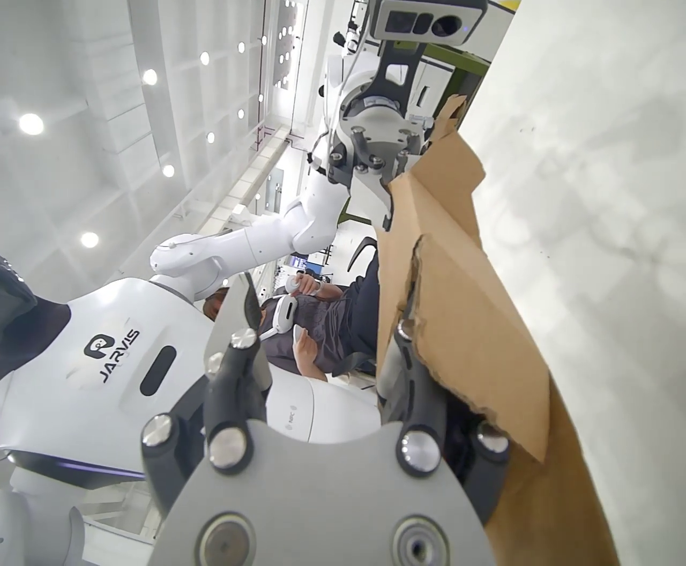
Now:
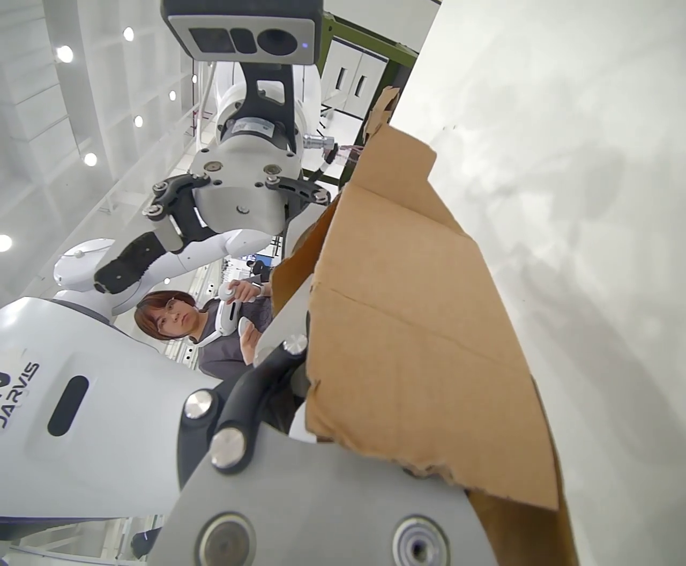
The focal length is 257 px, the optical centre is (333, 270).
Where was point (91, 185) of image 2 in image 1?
[168, 193]
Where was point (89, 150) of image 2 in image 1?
[168, 163]
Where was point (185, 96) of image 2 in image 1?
[251, 114]
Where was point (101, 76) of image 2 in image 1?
[181, 97]
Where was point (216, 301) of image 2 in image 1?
[275, 300]
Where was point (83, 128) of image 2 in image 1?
[164, 143]
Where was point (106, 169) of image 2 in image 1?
[181, 179]
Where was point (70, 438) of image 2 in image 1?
[156, 399]
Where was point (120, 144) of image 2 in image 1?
[194, 157]
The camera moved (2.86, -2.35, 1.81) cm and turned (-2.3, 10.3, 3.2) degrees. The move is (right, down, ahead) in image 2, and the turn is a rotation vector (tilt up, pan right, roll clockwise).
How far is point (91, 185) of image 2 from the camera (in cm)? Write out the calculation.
Same point in image 1: (168, 193)
Lens distortion: too large to triangulate
Estimated depth ~ 423.8 cm
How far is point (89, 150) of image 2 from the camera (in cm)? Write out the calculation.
Same point in image 1: (168, 163)
Lens distortion: too large to triangulate
Estimated depth ~ 407.8 cm
